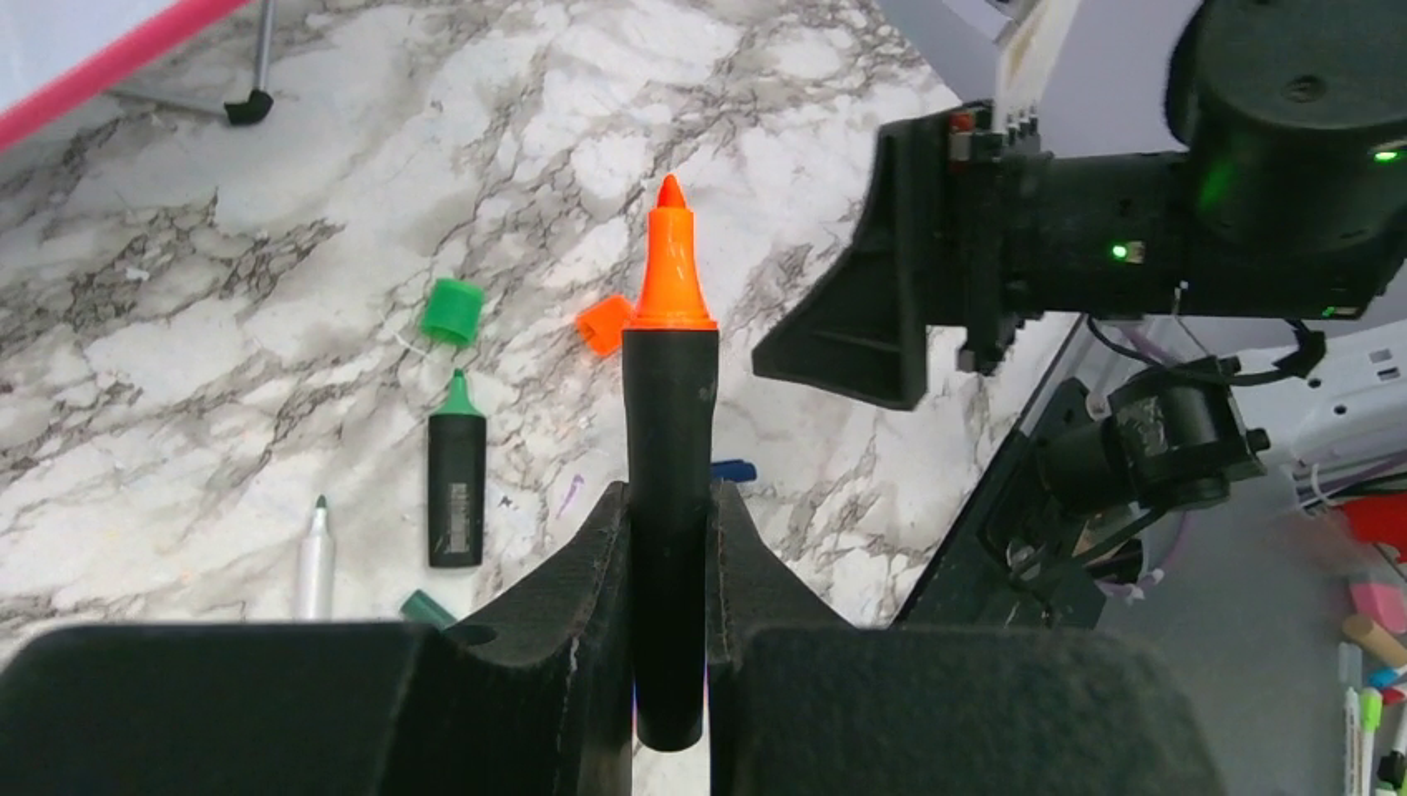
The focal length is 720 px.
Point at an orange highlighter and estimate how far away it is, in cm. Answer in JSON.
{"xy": [671, 330], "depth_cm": 11.6}
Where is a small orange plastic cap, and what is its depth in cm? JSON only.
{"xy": [603, 319], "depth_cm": 41.2}
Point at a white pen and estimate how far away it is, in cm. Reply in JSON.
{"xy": [314, 551], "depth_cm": 31.0}
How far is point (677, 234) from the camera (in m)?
0.123
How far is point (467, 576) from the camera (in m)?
0.341
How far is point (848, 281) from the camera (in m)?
0.275
